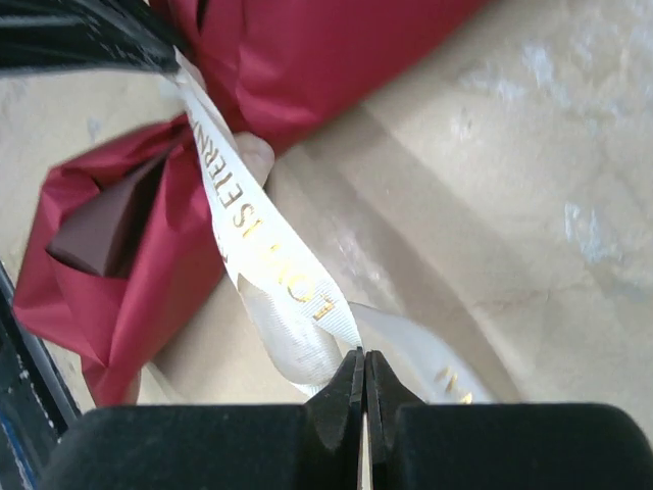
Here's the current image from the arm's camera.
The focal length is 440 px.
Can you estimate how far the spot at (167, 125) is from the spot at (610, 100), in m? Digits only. 0.192
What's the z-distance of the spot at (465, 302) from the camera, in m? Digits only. 0.189
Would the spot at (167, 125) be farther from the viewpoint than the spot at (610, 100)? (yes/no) yes
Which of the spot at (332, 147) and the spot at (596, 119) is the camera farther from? spot at (332, 147)
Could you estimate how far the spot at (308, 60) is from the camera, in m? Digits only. 0.168
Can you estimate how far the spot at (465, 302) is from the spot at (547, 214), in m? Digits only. 0.050
